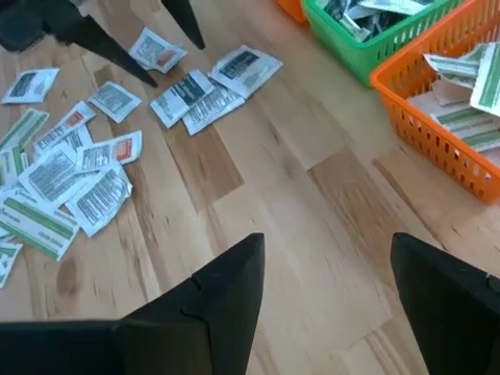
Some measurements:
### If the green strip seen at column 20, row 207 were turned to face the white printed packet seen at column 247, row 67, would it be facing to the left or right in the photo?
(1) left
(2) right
(2)

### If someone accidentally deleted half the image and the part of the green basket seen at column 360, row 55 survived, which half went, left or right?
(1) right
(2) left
(2)

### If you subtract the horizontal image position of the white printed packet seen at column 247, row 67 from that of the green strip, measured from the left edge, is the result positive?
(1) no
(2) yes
(1)

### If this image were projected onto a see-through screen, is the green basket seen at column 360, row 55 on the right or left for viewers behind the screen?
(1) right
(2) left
(2)

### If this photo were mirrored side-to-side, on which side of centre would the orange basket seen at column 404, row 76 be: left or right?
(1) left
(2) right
(1)

